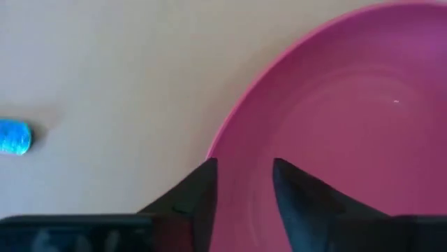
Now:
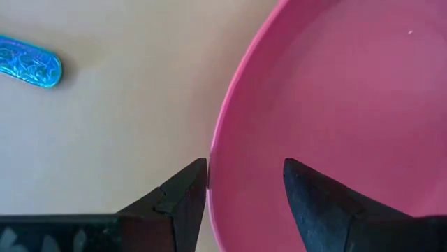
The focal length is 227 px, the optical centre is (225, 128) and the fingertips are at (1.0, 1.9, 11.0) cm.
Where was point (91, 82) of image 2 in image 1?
[59, 141]
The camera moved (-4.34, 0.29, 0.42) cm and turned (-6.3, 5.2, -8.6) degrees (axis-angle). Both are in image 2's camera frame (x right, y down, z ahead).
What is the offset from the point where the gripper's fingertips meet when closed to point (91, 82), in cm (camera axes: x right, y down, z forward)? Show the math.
Same point in image 1: (59, 141)
Lens distortion: small
Corrected for the turn = (59, 141) rotated by (6.3, -5.2, 8.6) degrees = (26, 87)
Parallax in x = 26 - 91 = -65 px
Pixels from centre = 26 - 225 = -199 px
Depth = (focal length * move right - pixels from centre * move ahead) / parallax = (227 * (-4.34) - (-199) * 0.42) / (-65) = (-985.18 - (-83.58)) / (-65) = -901.6 / (-65) = 13.9 cm
Right of the camera = (x - centre x) * depth / focal length = (91 - 225) * 13.9 / 227 = -8.2 cm
Down from the camera = (y - centre y) * depth / focal length = (82 - 128) * 13.9 / 227 = -2.8 cm
Offset = (right, down, depth) - fingertips = (-8.2, -2.8, 13.9) - (1.0, 1.9, 11.0) = (-9.2, -4.7, 2.9) cm
Between the fingers? no
